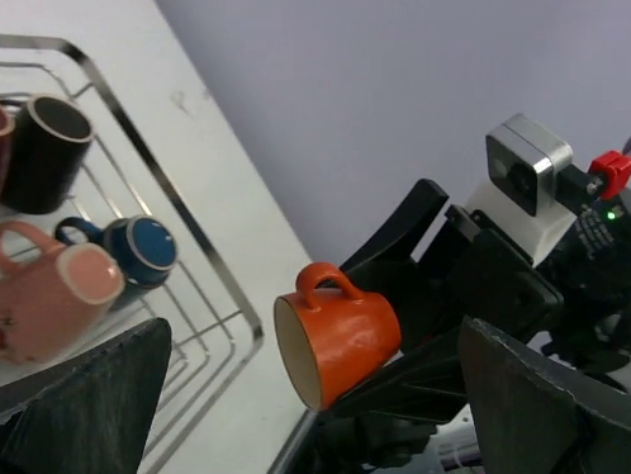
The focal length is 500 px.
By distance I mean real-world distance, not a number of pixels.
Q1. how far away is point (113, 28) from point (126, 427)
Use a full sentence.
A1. Point (113, 28) lies at a distance from point (126, 427) of about 0.681 m.

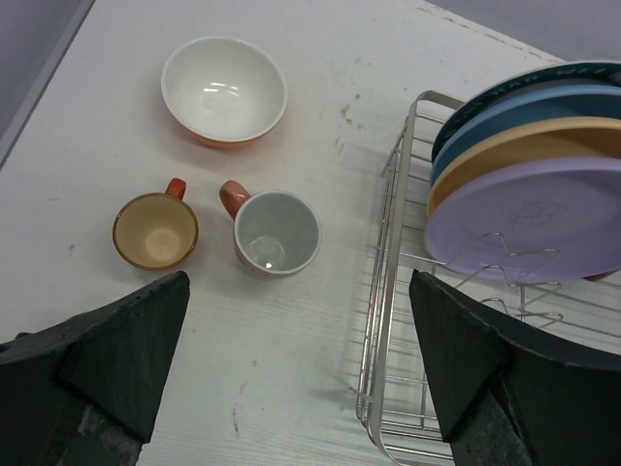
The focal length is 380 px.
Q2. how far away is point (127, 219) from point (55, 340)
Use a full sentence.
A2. Point (127, 219) lies at a distance from point (55, 340) of about 0.245 m.

